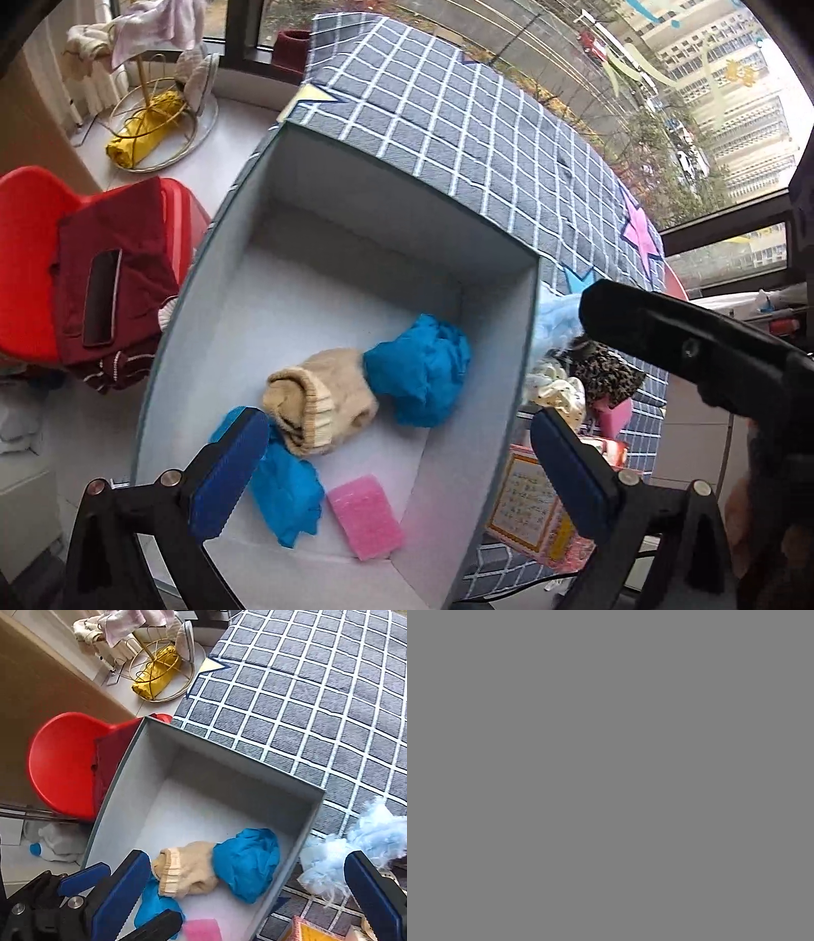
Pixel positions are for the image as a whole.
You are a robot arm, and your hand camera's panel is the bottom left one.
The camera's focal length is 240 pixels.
<question>what is distance of pixel [249, 690] to the camera
(in inches)</question>
<answer>12.9 inches</answer>
<question>I'm trying to figure out if pixel [66, 674] or the beige knitted sock at [187, 867] is closer to the camera. Which?</question>
<answer>the beige knitted sock at [187, 867]</answer>
<question>Say the depth of the blue cloth ball at [246, 863]. (in inches)</question>
<answer>9.1 inches</answer>
<question>Pixel [127, 674]: less than 80 inches from camera? (Y/N)</question>
<answer>Y</answer>
<question>Checking: how far is pixel [187, 682] from my camera right now? (in inches)</question>
<answer>41.1 inches</answer>
<question>If I'm looking through this camera, how far away is pixel [141, 873]? (in inches)</question>
<answer>4.0 inches</answer>
<question>Quick one: pixel [96, 745] nearer the lens than pixel [265, 777]? (Y/N)</question>
<answer>N</answer>
<question>Estimate the true distance between the beige knitted sock at [187, 867] and the blue cloth ball at [246, 863]. (in inches)</question>
<answer>2.9 inches</answer>
